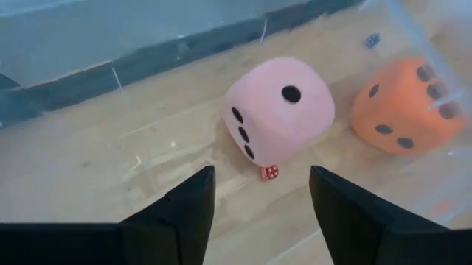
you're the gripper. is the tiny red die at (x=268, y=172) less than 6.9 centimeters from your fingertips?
Nope.
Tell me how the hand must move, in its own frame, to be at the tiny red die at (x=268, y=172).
2.2 centimeters to the right, 6.9 centimeters down, 13.0 centimeters forward.
